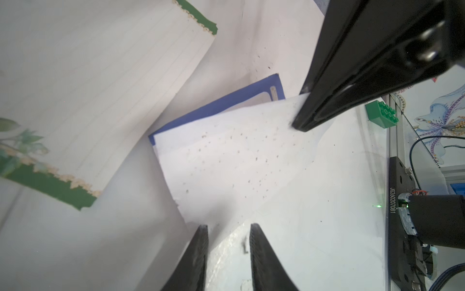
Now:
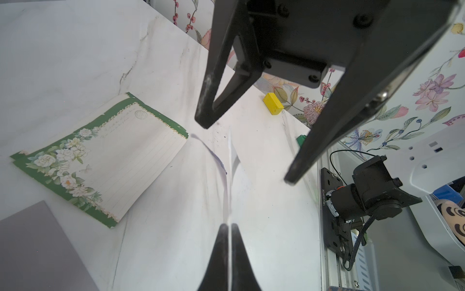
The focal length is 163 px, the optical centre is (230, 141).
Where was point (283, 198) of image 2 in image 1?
[343, 192]
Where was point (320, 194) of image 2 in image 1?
[387, 193]
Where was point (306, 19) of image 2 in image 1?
moved
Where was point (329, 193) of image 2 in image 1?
[405, 198]
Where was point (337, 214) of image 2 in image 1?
[413, 233]
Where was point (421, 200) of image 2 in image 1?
out of view
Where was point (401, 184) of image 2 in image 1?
out of view
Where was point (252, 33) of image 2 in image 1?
moved
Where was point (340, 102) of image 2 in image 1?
moved
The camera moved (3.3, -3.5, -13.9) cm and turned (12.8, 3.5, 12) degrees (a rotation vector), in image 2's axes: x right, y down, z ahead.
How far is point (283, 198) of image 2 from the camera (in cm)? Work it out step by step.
Match in image 1: (343, 192)
Lens distortion: small
With the camera's turn undone = (343, 192) rotated by (-12.8, -3.5, -12) degrees = (349, 206)
Disparity in x = 349 - 283 = 66 px
Pixels from centre = 349 - 230 = 119 px
Depth = (focal length · move right - pixels from centre · move ahead) / disparity = (163 · 3.3 - 119 · (-13.9)) / 66 = (537.9 - (-1654.1)) / 66 = 2192 / 66 = 33.2 cm
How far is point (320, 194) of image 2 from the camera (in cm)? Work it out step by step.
Match in image 1: (387, 193)
Lens distortion: small
With the camera's turn undone = (387, 193) rotated by (-12.8, -3.5, -12) degrees = (391, 197)
Disparity in x = 391 - 320 = 71 px
Pixels from centre = 391 - 230 = 161 px
Depth = (focal length · move right - pixels from centre · move ahead) / disparity = (163 · 3.3 - 161 · (-13.9)) / 71 = (537.9 - (-2237.9)) / 71 = 2775.8 / 71 = 39.1 cm
